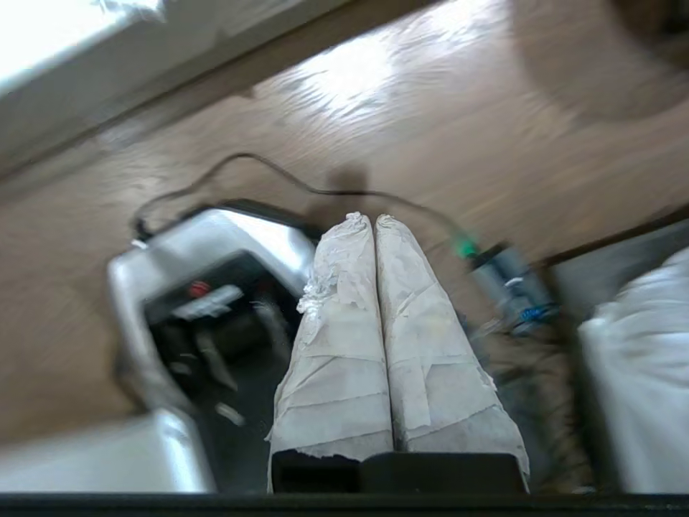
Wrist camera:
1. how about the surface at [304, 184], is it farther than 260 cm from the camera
no
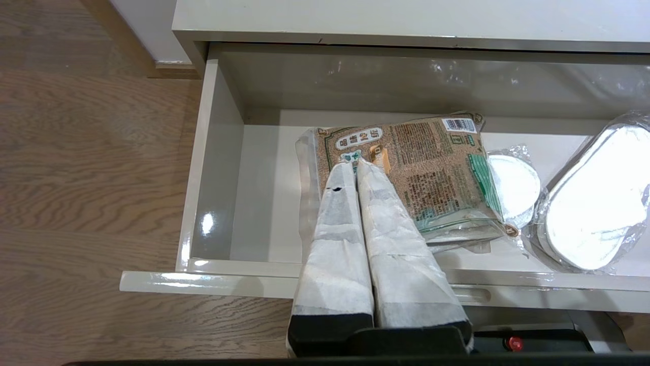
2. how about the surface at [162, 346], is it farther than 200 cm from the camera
no
